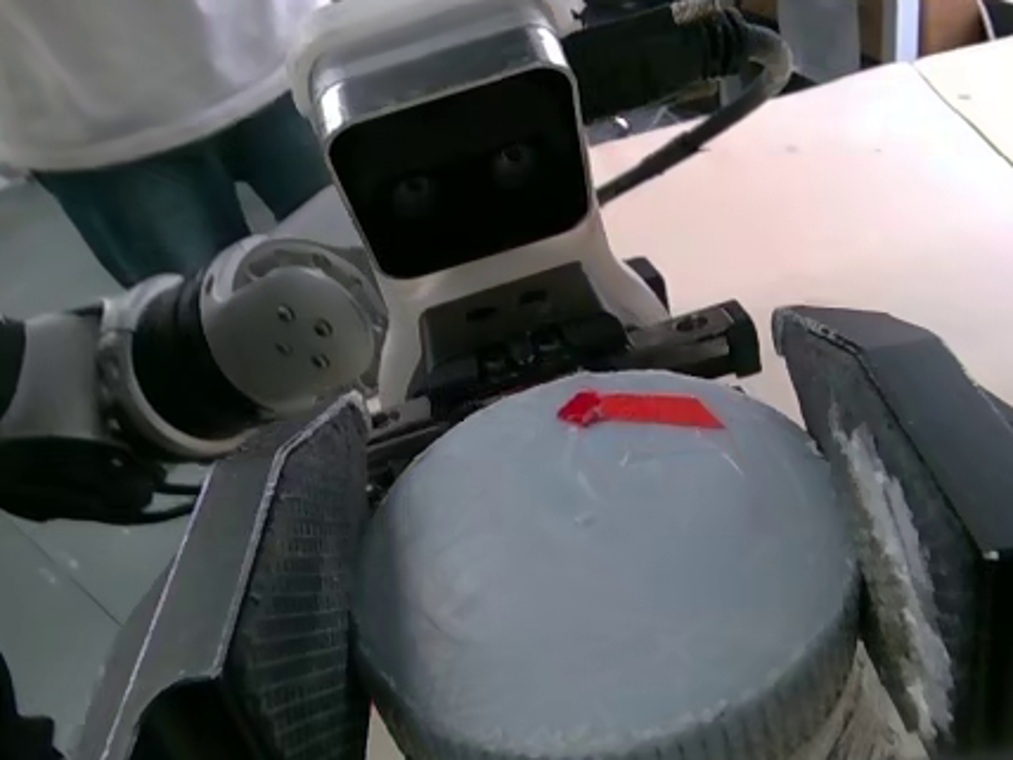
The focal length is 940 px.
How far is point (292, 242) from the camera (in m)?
0.270
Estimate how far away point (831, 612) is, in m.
0.075
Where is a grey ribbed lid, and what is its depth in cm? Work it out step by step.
Location: (604, 612)
Endpoints: (358, 625), (853, 562)
Span in pixels = sqrt((853 - 358)^2 + (625 - 562)^2) = 499 px
Actual span ≈ 4.3 cm
Depth = focal length * actual span / span in pixels = 940 * 4.3 / 499 = 8.1 cm
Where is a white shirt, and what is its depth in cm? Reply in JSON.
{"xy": [126, 15], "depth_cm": 92.8}
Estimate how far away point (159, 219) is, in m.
0.999
